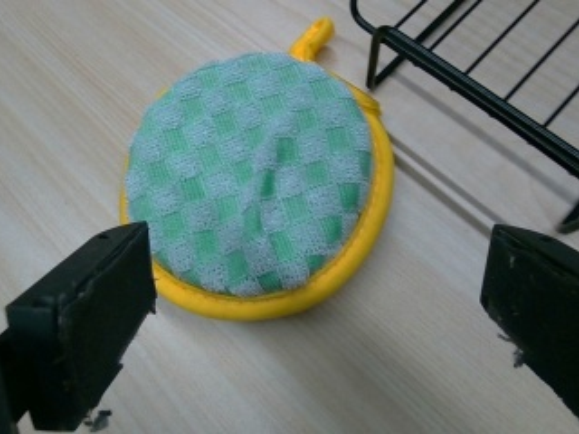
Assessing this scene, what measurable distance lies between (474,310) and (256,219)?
3.85 inches

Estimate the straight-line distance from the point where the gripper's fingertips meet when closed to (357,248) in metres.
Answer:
0.046

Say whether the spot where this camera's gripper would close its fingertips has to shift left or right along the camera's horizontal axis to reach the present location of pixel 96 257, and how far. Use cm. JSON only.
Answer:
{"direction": "left", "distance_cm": 4.3}

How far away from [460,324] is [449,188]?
0.059 metres

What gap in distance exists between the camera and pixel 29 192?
0.194 metres

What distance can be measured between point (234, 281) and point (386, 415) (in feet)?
0.261

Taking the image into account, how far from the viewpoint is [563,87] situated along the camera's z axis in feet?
0.624

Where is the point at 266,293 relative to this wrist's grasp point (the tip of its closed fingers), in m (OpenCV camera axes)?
(-0.016, 0.022, 0.035)

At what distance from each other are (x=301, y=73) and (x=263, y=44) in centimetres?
5.6

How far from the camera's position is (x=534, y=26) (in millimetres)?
201

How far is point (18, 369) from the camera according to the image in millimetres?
60

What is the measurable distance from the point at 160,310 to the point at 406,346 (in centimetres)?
10.5

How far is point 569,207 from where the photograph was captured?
0.173 metres

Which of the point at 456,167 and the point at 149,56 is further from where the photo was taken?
the point at 149,56

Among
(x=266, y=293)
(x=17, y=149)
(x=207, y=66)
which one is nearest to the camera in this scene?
(x=266, y=293)

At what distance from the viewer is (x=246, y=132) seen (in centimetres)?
16.0

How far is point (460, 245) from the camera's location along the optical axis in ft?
0.562

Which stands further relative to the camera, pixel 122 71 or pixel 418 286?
pixel 122 71

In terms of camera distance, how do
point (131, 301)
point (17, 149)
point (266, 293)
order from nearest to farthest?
1. point (131, 301)
2. point (266, 293)
3. point (17, 149)

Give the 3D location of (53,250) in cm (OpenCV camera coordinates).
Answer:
(-11.2, 1.6, 18.4)

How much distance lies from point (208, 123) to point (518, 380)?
16.0 cm

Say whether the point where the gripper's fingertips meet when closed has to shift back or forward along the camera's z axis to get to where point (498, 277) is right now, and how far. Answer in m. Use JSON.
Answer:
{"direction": "back", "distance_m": 0.025}

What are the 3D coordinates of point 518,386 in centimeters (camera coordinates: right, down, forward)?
(8.9, 6.6, 15.3)

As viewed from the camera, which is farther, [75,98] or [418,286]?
[75,98]

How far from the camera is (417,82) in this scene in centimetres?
19.6

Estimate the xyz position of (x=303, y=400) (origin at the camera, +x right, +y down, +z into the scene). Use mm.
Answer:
(5, 74, 157)

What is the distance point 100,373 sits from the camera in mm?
69
